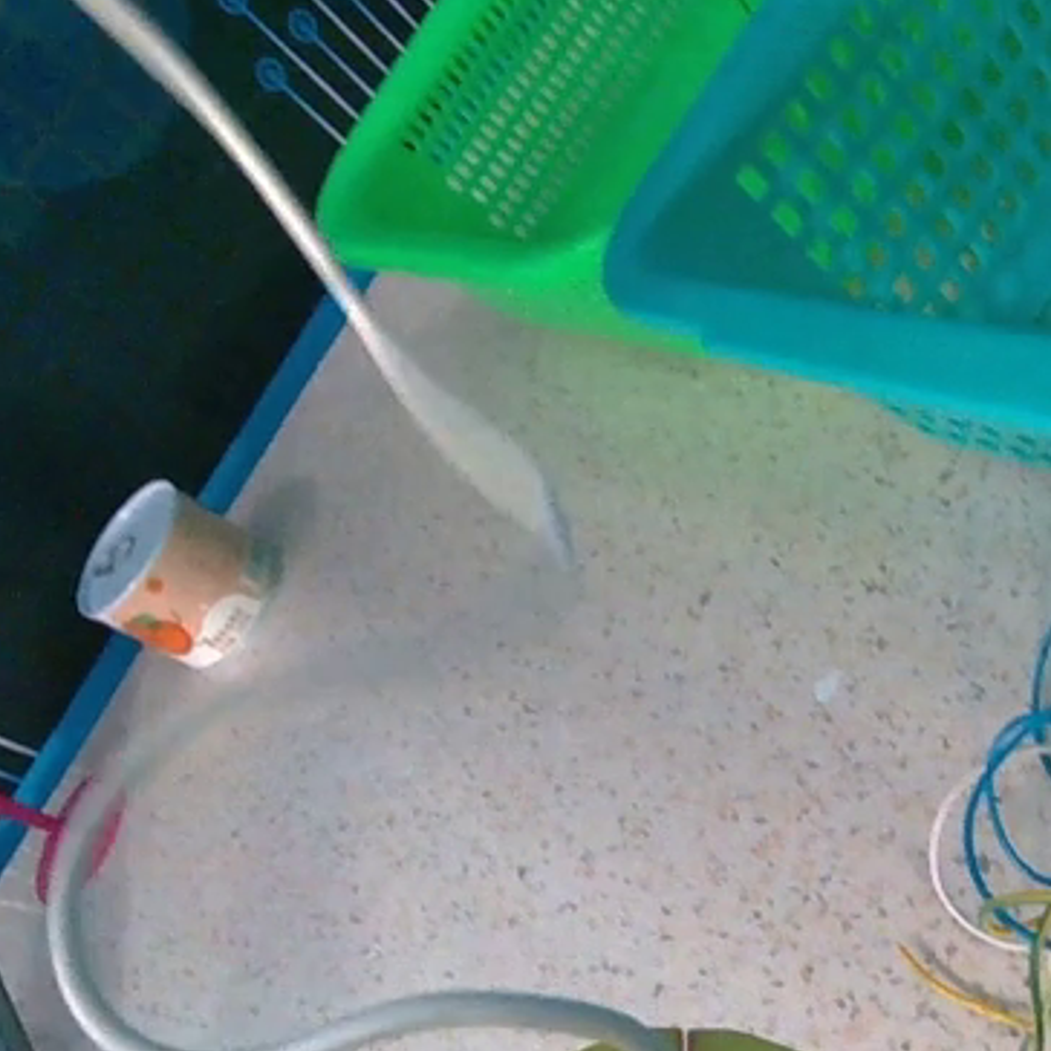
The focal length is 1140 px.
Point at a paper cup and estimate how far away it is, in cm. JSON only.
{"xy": [180, 578], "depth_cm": 52.3}
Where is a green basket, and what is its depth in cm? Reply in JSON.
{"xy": [506, 140], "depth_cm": 50.9}
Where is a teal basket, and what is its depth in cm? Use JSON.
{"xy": [905, 203], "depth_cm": 31.2}
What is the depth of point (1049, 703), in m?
0.273
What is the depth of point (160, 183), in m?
0.652
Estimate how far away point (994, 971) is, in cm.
25.2
